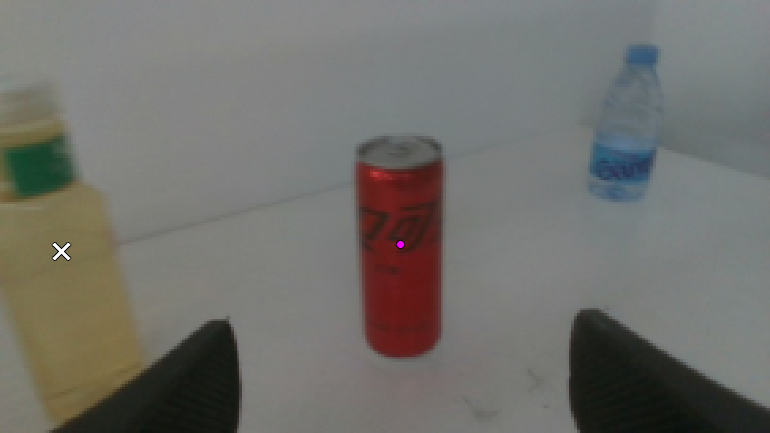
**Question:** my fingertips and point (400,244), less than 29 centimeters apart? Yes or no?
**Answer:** Yes.

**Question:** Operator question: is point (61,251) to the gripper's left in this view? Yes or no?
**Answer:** Yes.

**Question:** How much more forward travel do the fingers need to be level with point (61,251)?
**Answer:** 16.7 centimeters.

